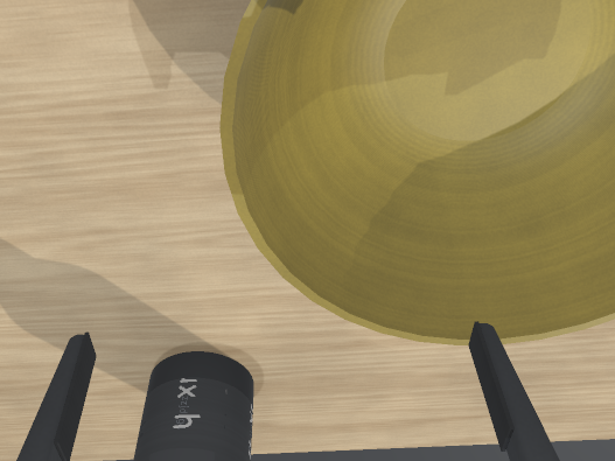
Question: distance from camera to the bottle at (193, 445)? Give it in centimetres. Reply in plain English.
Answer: It's about 25.5 cm away.

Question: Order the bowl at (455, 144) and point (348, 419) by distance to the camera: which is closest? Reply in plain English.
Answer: The bowl at (455, 144) is closest.

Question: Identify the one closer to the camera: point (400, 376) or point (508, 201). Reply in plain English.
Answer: Closer: point (508, 201)

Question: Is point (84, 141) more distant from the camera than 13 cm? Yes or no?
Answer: Yes.

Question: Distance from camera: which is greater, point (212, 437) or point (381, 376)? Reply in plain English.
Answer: Probably point (381, 376).

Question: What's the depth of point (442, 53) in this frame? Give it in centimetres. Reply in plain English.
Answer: Close to 19.7 cm.

